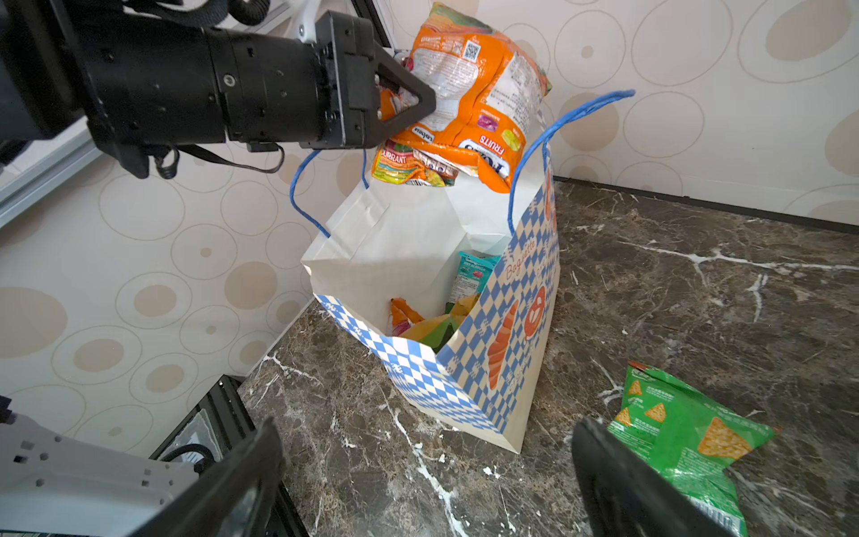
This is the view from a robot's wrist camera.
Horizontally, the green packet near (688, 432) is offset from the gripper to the right.
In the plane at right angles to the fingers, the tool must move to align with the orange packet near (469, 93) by 1.4 in to the right and 3.7 in up.
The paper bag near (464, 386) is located 5.1 in from the end effector's fingertips.
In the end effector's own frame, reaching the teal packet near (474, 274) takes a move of 3.2 in to the right, 5.8 in down and 14.6 in forward.
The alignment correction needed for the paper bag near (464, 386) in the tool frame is 1.1 in to the right and 3.3 in down.
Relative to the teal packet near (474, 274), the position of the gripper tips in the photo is lower.
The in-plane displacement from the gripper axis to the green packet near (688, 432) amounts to 9.9 in to the right and 7.0 in down.
